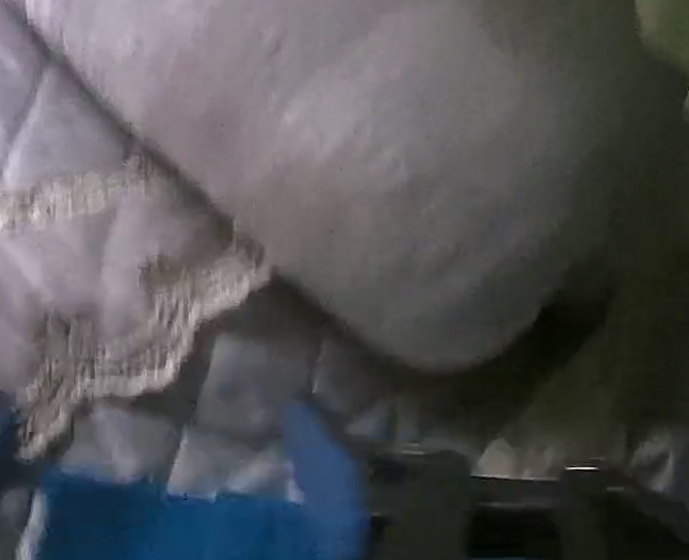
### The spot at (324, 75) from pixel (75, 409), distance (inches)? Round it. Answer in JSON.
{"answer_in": 5}

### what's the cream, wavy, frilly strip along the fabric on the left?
a decorative trim

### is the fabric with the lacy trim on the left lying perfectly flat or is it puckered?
it's puckered, with creases and seams showing.

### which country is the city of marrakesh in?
morocco

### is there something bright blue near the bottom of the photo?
yes, there's a bright blue thing at the bottom left.

